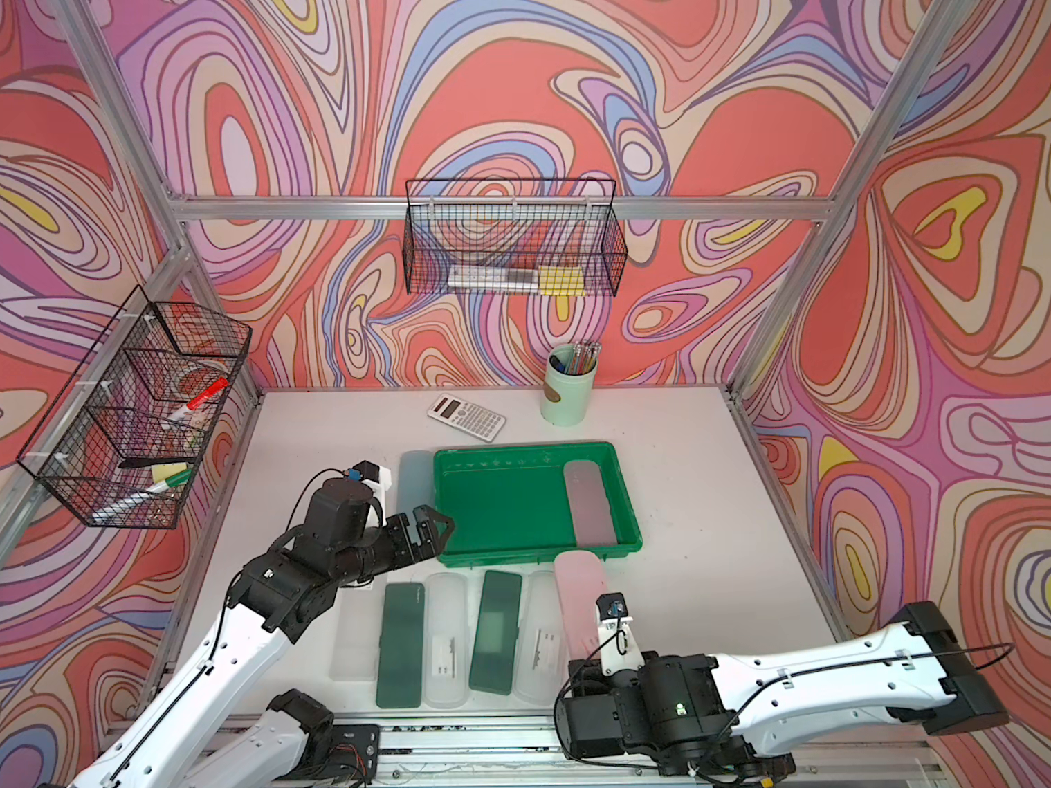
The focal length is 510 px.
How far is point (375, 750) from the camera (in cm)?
74.6
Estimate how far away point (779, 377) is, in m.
1.117
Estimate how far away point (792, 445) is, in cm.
106.3
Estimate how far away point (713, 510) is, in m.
1.024
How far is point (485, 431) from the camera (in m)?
1.136
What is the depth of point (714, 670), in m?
0.467
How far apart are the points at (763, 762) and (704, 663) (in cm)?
30.8
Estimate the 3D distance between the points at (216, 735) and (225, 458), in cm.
80.2
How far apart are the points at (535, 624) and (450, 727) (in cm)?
20.9
